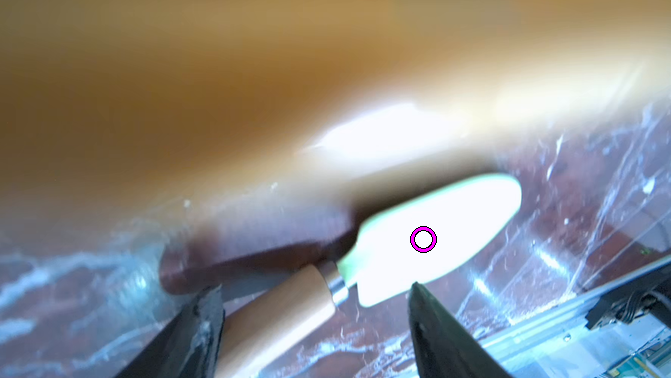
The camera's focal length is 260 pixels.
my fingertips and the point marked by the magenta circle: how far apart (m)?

Measured from the fingertips, the point marked by the magenta circle is 0.069 meters away.

